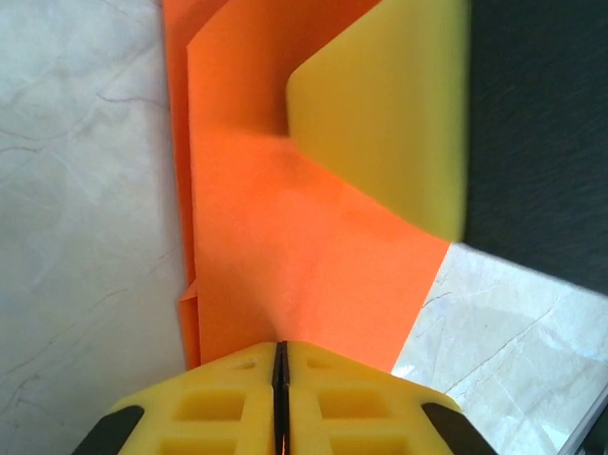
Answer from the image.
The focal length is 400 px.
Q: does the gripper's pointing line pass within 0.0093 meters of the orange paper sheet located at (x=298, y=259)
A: Nope
